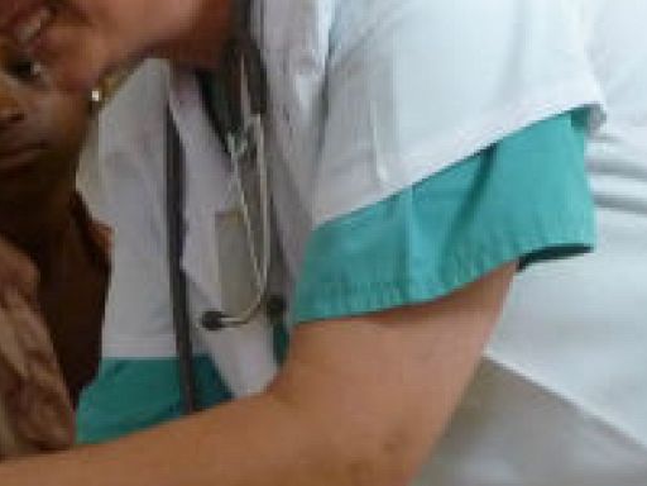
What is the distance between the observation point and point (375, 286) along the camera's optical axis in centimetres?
96

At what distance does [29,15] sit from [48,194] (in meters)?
0.86

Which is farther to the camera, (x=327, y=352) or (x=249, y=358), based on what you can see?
(x=249, y=358)

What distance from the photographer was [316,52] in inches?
41.1

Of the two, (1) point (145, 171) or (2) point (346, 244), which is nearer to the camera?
(2) point (346, 244)

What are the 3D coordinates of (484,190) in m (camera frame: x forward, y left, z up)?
(0.96, -0.08, 0.03)

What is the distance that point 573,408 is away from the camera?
1.14 metres

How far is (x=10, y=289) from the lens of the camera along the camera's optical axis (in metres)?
1.89

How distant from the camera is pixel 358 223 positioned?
97 centimetres

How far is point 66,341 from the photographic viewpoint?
6.23 ft

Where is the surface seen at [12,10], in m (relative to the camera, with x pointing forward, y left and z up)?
(1.11, 0.19, 0.14)

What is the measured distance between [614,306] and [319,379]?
25 centimetres

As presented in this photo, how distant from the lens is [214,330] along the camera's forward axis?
1.23 metres

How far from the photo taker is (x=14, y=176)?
6.31ft

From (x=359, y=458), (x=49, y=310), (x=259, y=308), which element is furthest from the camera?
(x=49, y=310)

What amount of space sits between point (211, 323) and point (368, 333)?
0.89ft

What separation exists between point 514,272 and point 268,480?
7.0 inches

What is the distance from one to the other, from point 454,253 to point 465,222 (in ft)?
0.06

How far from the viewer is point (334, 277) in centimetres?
97

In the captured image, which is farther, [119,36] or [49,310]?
[49,310]

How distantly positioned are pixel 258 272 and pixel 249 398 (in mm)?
216

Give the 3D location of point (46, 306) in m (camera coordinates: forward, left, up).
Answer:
(1.92, 0.29, -0.07)

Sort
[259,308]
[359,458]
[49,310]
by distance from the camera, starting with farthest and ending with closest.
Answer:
[49,310] → [259,308] → [359,458]
